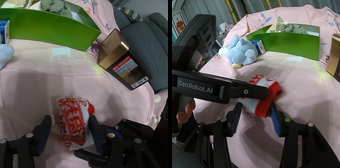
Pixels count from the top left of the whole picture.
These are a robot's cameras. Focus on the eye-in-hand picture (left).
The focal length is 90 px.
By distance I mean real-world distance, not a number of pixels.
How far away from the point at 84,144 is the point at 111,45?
222 mm

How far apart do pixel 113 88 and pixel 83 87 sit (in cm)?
9.5

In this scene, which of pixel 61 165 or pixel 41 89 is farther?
pixel 41 89

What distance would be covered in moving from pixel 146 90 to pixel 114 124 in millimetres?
323

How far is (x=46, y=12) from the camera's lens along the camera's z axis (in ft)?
0.387

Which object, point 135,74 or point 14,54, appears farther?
point 135,74

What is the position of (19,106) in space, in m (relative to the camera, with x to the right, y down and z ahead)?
(-0.083, 0.028, 0.098)

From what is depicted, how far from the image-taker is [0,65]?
0.303ft

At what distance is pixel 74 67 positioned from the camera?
190mm

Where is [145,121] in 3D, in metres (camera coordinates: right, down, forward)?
(0.250, 0.137, 0.298)

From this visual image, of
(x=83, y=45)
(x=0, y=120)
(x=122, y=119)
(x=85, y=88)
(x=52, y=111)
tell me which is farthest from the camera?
(x=83, y=45)

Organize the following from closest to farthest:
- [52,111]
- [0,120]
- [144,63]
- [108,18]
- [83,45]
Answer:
[0,120]
[52,111]
[83,45]
[108,18]
[144,63]

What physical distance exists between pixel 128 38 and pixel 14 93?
902mm

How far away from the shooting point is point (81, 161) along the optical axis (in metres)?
0.105

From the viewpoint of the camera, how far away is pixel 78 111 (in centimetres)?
10.2

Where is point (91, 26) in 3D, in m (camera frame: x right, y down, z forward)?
(0.025, -0.151, 0.218)

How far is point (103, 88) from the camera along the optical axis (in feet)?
0.682

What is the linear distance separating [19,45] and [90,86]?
0.534 feet

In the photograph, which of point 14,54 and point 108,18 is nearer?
point 14,54

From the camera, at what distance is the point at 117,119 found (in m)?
0.189

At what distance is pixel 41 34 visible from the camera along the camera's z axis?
0.514 feet

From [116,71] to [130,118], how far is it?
0.132 metres

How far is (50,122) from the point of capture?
94 millimetres
